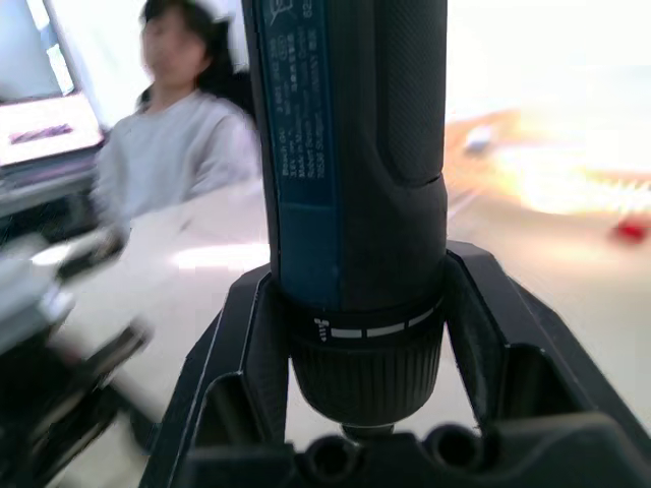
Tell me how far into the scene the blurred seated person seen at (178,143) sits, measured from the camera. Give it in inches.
around 36.5 inches
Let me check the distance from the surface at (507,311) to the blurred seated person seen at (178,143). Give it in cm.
around 97.4 centimeters
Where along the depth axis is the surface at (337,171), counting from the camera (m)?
around 0.067 meters
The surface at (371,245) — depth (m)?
around 0.071 meters
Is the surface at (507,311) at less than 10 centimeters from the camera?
yep
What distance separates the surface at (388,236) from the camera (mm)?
around 71 millimeters
